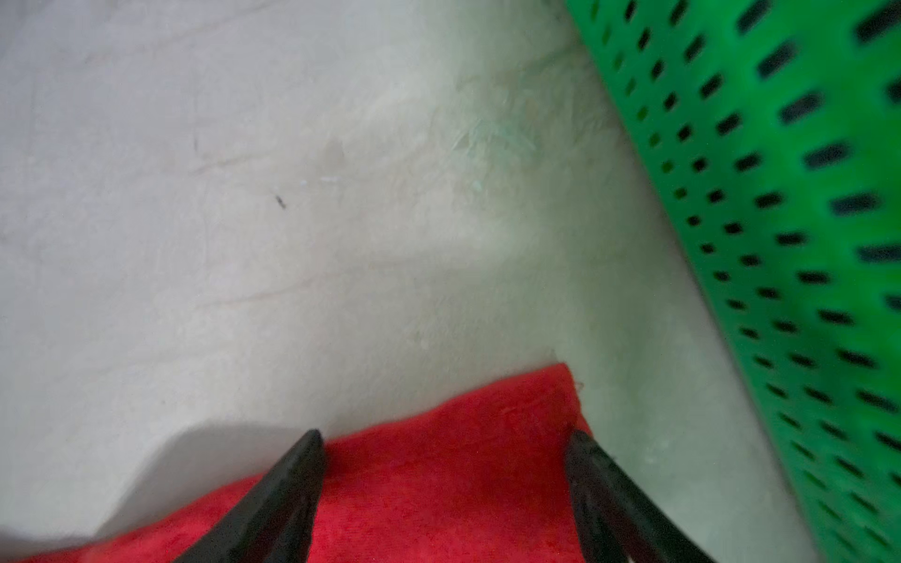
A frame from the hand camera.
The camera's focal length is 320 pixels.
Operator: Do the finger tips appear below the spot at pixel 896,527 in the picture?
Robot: no
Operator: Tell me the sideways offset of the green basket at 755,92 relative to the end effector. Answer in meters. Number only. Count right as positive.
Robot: 0.050
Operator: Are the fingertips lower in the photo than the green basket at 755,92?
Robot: yes
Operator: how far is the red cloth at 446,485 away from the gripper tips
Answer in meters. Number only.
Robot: 0.009
